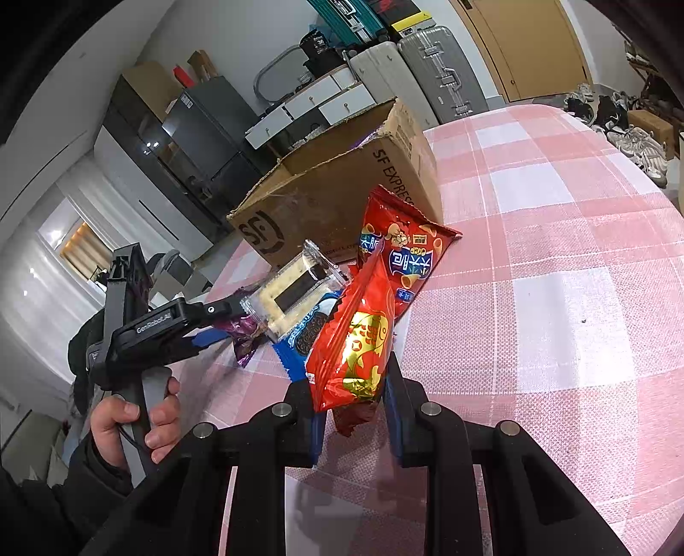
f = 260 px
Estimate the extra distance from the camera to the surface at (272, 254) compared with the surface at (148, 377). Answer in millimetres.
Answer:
140 mm
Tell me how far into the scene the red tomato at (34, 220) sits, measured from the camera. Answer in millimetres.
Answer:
not in frame
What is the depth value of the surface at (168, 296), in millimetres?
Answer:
1302 mm
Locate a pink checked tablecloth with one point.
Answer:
(556, 256)
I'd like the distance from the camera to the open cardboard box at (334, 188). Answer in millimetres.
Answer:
222 mm
